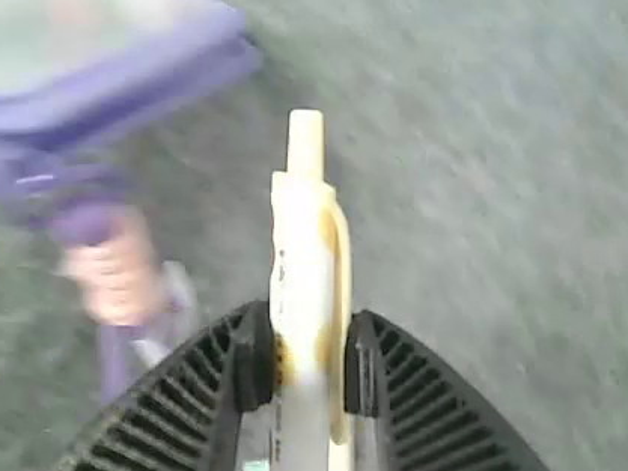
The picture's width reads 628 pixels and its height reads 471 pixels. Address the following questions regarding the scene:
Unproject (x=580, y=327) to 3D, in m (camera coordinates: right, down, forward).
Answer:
(0.106, 0.037, 0.266)

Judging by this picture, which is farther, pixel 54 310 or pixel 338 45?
pixel 338 45

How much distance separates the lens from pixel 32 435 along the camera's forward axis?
25.7 cm

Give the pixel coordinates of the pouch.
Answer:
[27, 23]

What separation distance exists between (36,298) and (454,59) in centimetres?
20.1

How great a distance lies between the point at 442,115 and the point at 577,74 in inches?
2.60

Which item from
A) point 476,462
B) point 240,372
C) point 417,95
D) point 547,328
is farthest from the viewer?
point 417,95

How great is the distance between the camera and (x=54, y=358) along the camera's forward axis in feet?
0.868

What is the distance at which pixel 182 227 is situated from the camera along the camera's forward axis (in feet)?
0.917

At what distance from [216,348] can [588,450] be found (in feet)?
0.623

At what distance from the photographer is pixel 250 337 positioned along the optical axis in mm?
120

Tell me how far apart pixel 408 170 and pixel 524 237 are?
5.6 centimetres

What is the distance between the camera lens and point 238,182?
11.21 inches

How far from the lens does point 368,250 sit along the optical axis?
0.276 metres

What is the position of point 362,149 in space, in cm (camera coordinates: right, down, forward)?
(2.1, -3.7, 28.9)

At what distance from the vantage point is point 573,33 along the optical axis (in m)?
0.305

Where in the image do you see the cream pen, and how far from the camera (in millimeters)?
(306, 232), 133 millimeters

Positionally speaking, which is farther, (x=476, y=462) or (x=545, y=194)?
(x=545, y=194)

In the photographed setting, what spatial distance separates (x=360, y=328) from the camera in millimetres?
127
